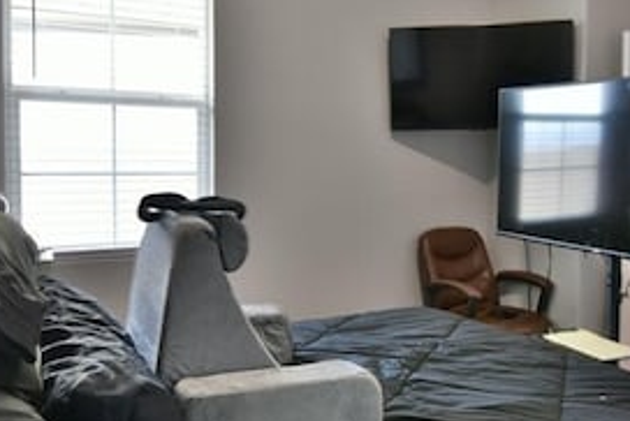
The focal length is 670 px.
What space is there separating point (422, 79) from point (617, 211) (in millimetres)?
1629

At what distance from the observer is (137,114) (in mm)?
3523

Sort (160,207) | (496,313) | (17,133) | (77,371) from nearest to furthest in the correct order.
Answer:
1. (77,371)
2. (160,207)
3. (17,133)
4. (496,313)

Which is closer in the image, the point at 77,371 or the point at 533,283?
the point at 77,371

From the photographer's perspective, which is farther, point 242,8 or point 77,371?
point 242,8

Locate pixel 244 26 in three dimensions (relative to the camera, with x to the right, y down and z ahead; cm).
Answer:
(-38, -102, 373)

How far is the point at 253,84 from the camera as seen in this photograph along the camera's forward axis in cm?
376

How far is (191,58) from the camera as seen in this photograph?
3.61 meters

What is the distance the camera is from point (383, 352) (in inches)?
87.5

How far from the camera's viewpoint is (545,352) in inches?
85.3

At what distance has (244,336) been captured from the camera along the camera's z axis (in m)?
1.53

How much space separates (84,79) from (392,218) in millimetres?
1936

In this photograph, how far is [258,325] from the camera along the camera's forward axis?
2174mm

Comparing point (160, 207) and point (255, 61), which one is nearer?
point (160, 207)

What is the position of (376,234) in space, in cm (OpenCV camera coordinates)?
(40, 15, 415)

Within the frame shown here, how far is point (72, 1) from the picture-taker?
3.35 metres

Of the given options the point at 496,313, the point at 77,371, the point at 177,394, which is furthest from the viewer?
the point at 496,313

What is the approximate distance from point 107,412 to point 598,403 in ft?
4.18

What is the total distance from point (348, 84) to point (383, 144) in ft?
1.43

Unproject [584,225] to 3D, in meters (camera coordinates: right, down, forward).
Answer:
(1.28, 0.07, 3.06)

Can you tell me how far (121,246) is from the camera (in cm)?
348

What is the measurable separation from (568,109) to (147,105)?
7.01 ft

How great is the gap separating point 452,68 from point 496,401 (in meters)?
2.76
